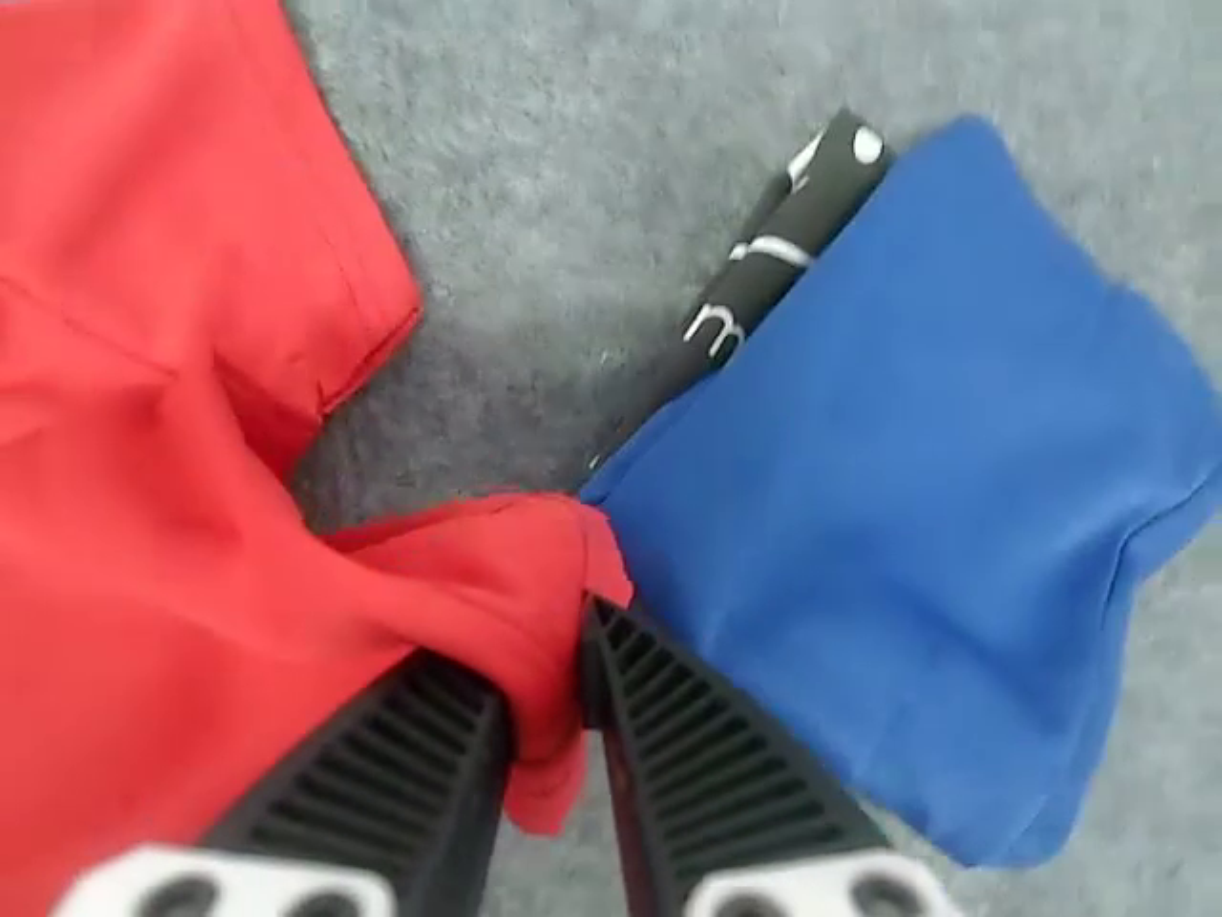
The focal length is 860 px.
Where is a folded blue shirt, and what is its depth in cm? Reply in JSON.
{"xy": [915, 535], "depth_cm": 23.4}
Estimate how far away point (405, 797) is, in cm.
8.9
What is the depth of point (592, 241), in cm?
24.8
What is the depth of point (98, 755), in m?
0.166
